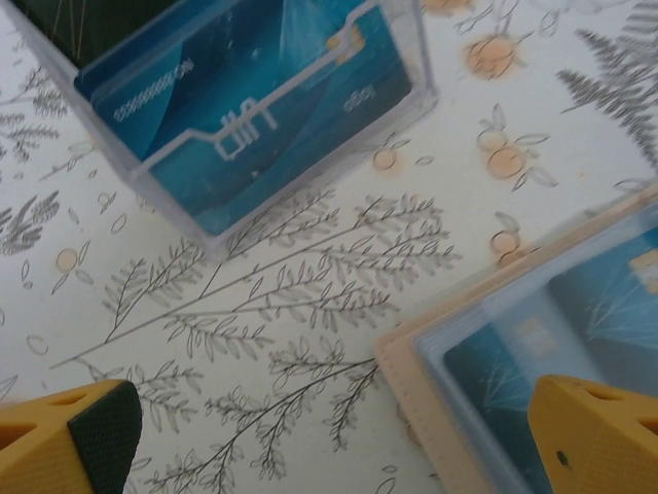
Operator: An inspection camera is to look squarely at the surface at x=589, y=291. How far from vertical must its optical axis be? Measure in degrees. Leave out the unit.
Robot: 8
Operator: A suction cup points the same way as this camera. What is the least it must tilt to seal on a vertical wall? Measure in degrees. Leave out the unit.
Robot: 74
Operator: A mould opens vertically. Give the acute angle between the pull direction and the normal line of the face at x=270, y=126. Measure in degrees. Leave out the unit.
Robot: 53
